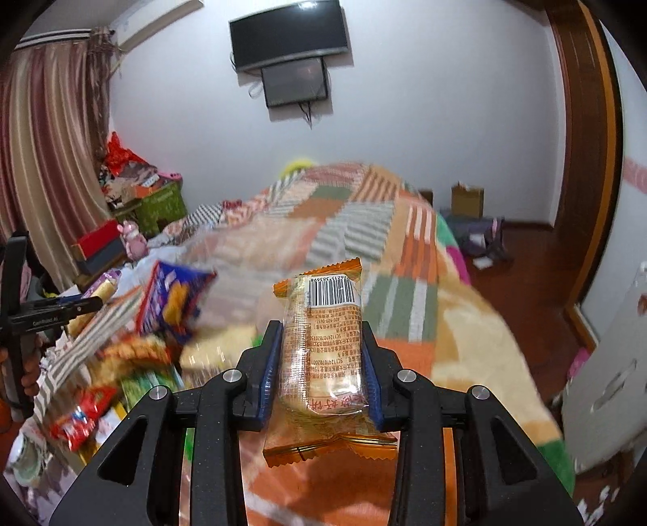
Prompt: Work out how far point (x=307, y=84) is from the orange-wrapped biscuit pack @ (x=324, y=348). I need it in millimetres.
Response: 1580 mm.

Prompt: Am I right that the orange-wrapped biscuit pack @ (x=324, y=348) is closer to the camera than point (x=185, y=75), or not? (Y/N)
Response: Y.

Prompt: Is point (x=307, y=84) more remote from the camera than point (x=170, y=332)? (Y/N)
Response: Y.

Prompt: need distance point (x=322, y=214) to point (x=185, y=75)
I need it in millimetres.
Response: 1734 mm.

Prompt: Can you tell how far point (x=178, y=115) is from the camera? I need it in millimetres.
Response: 1412 mm.

Prompt: Where along the depth axis is point (x=357, y=417), counting from the camera? I need it in millimetres.
Response: 81 mm.

Prompt: How far does the camera sit from point (x=322, y=214)? I need it in millimetres.
Response: 557 mm.

